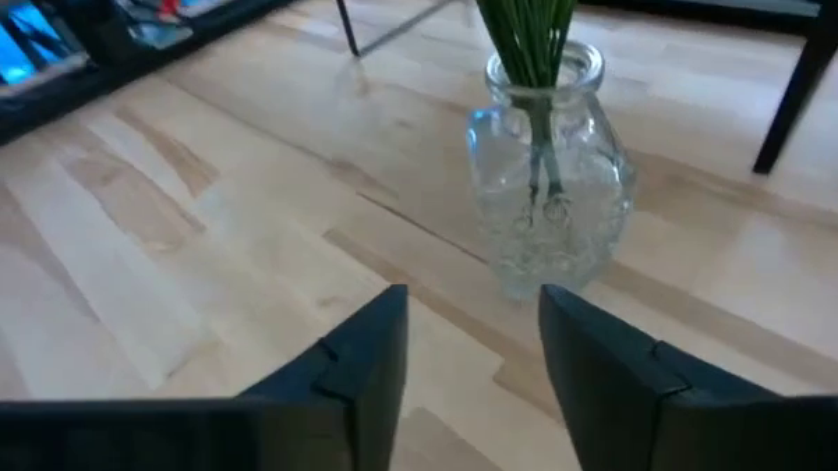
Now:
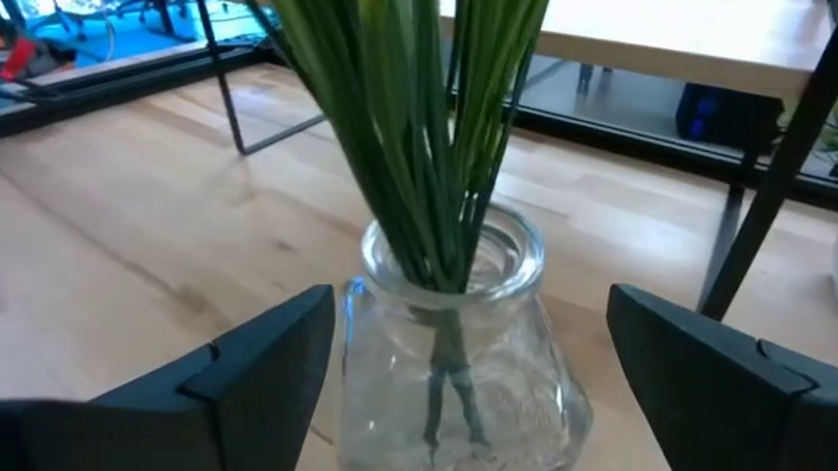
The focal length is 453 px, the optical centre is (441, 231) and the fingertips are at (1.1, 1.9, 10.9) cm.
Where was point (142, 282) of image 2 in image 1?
[305, 156]
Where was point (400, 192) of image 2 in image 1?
[512, 28]
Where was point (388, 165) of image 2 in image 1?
[504, 7]
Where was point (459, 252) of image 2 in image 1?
[548, 70]
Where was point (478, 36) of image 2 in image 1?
out of view
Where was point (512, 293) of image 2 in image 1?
[582, 85]
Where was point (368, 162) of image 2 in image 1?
[490, 9]
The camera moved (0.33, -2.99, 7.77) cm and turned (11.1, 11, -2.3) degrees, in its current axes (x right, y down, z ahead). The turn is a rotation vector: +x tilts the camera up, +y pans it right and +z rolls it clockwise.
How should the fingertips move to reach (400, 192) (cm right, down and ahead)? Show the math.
Same point in image 1: (512, 28)
Lens distortion: small
With the camera's turn undone = (512, 28) rotated by (-11.1, -11, 2.3) degrees = (428, 129)
Disparity in y = 129 − 192 = -63 px
Pixels from centre = 129 − 231 = -102 px
Depth = (focal length × move down − pixels from centre × move ahead) ÷ disparity = (453 × (-2.99) − (-102) × 7.77) ÷ (-63) = (-1354.47 − (-792.54)) ÷ (-63) = -561.93 ÷ (-63) = 8.9 cm
Right of the camera = (x − centre x) × depth ÷ focal length = (400 − 441) × 8.9 ÷ 453 = -0.8 cm
Down from the camera = (y − centre y) × depth ÷ focal length = (192 − 231) × 8.9 ÷ 453 = -0.8 cm
From the fingertips = (right, down, depth) − fingertips = (-0.8, -0.8, 8.9) − (1.1, 1.9, 10.9) = (-1.9, -2.7, -2.0) cm
Between the fingers? no
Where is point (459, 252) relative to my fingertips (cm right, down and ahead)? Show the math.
Same point in image 1: (548, 70)
Lens distortion: small
With the camera's turn undone = (548, 70) rotated by (-11.1, -11, 2.3) degrees = (460, 169)
Disparity in y = 169 − 252 = -83 px
Pixels from centre = 169 − 231 = -62 px
Depth = (focal length × move down − pixels from centre × move ahead) ÷ disparity = (453 × (-2.99) − (-62) × 7.77) ÷ (-83) = (-1354.47 − (-481.74)) ÷ (-83) = -872.73 ÷ (-83) = 10.5 cm
Right of the camera = (x − centre x) × depth ÷ focal length = (459 − 441) × 10.5 ÷ 453 = 0.4 cm
Down from the camera = (y − centre y) × depth ÷ focal length = (252 − 231) × 10.5 ÷ 453 = 0.5 cm
From the fingertips = (right, down, depth) − fingertips = (0.4, 0.5, 10.5) − (1.1, 1.9, 10.9) = (-0.7, -1.4, -0.4) cm
Between the fingers? maybe
